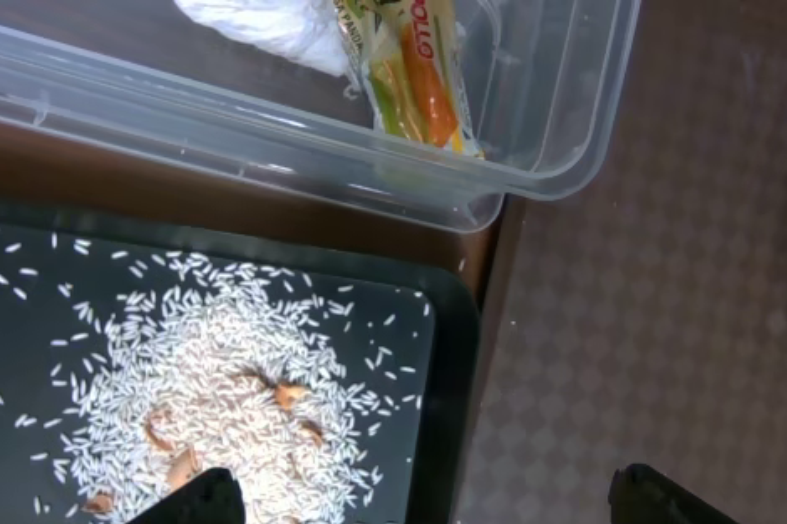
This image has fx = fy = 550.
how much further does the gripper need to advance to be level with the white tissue 0.174 meters
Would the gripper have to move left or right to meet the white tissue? left
